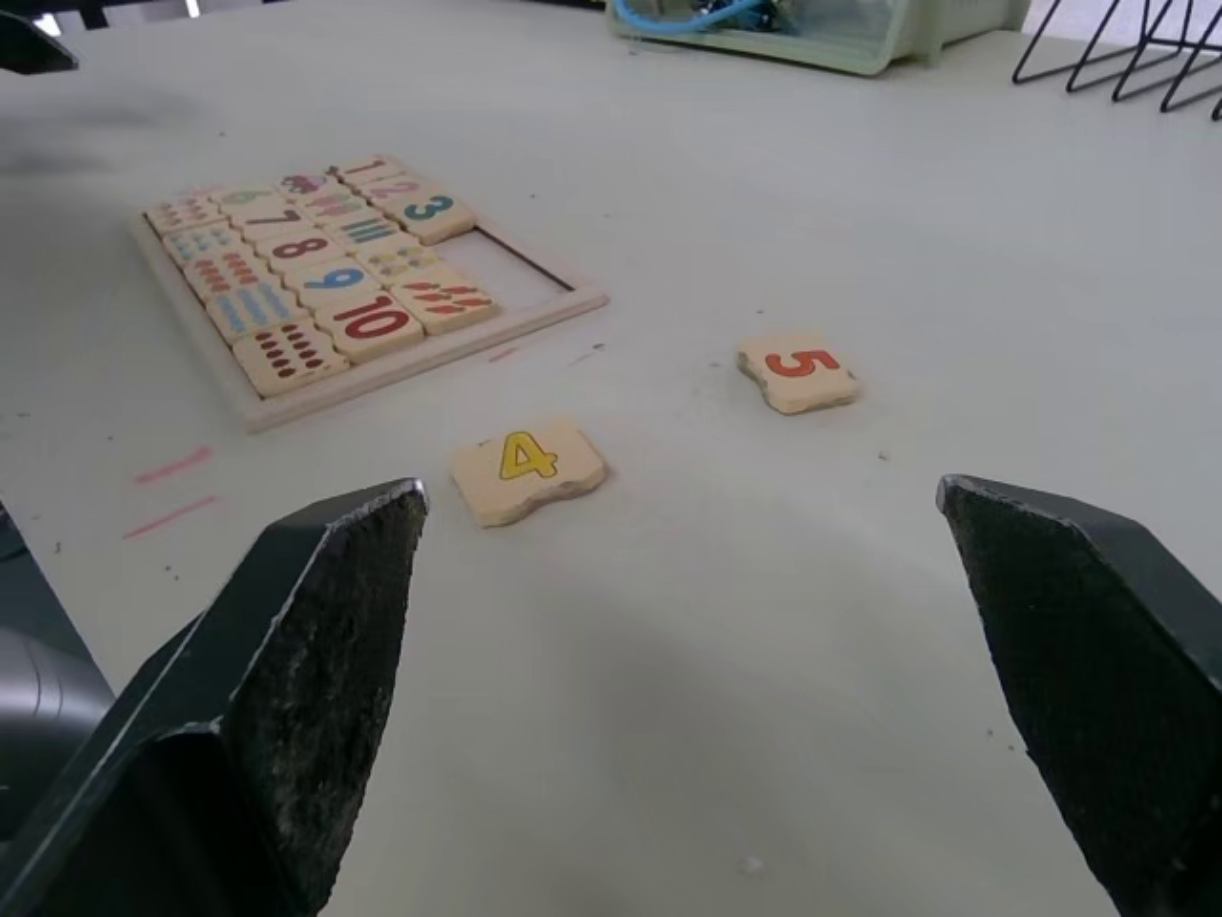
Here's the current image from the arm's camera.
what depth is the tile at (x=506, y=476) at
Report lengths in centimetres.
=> 19.2
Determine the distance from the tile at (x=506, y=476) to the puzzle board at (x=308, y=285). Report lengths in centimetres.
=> 13.6
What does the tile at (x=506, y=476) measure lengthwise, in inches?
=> 1.5
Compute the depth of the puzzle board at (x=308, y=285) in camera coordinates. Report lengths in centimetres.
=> 27.4
